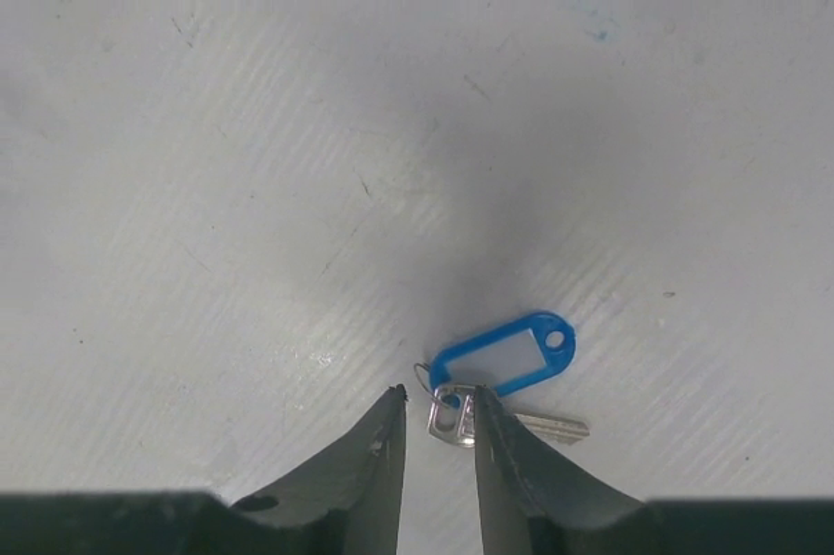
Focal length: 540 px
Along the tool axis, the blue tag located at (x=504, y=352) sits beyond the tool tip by 1 inch.
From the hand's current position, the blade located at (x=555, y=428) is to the right.
